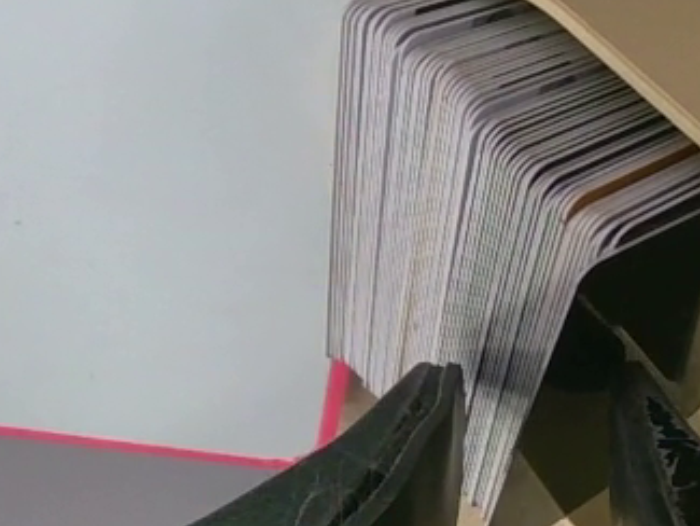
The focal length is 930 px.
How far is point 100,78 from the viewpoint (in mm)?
201

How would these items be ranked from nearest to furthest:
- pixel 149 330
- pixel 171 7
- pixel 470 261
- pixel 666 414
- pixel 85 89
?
pixel 666 414
pixel 470 261
pixel 171 7
pixel 85 89
pixel 149 330

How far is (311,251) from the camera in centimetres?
23.9

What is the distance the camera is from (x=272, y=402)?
1.008 ft

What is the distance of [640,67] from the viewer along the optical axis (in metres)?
0.111

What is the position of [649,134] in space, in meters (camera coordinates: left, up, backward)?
(-0.039, 0.017, -0.117)

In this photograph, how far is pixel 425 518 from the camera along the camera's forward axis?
0.107 m

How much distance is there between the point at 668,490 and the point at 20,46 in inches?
6.28

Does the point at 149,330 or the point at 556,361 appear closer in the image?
the point at 556,361

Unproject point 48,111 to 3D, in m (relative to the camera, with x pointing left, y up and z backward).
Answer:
(0.061, 0.032, -0.213)

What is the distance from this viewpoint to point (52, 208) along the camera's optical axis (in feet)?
0.788

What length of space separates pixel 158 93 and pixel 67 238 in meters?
0.062

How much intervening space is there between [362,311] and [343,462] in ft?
0.237

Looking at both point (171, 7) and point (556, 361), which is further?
point (171, 7)

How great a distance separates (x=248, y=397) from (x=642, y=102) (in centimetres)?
20.8

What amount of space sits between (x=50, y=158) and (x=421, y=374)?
12.4 centimetres

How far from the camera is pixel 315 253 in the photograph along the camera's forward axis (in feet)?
0.787

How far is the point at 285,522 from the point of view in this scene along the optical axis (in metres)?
0.085

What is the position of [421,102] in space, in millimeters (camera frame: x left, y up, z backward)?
(-10, 22, -130)

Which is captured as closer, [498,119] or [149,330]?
[498,119]

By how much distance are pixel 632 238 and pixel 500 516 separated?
7.1 centimetres

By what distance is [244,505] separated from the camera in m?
0.092

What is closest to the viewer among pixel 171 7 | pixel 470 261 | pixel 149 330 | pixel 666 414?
pixel 666 414
